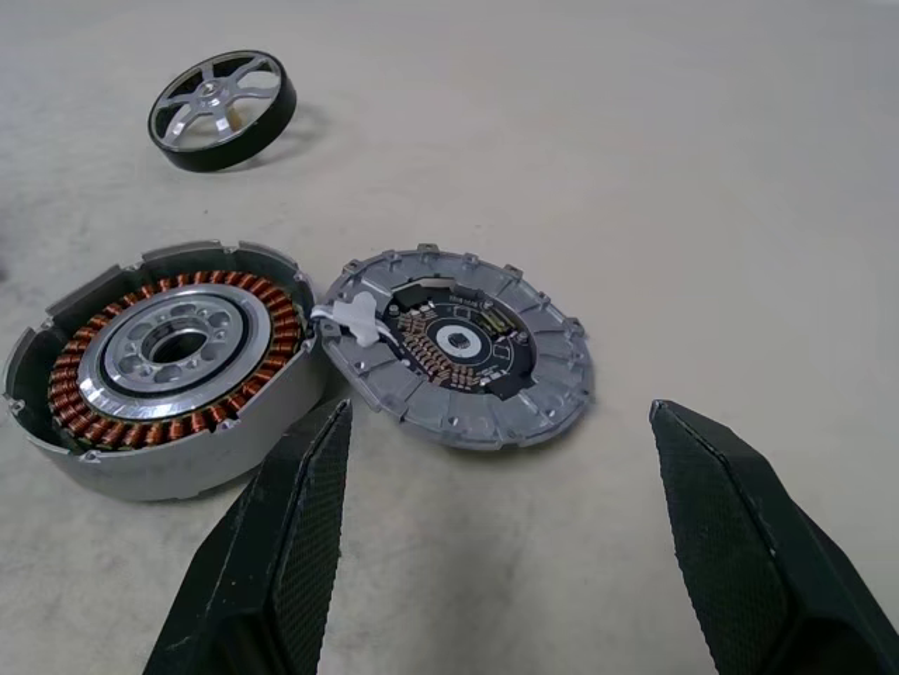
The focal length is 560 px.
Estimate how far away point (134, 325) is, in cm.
16.4
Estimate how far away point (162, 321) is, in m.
0.165
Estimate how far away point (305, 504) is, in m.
0.075
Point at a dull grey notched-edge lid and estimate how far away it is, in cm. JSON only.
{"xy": [451, 418], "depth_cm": 13.9}
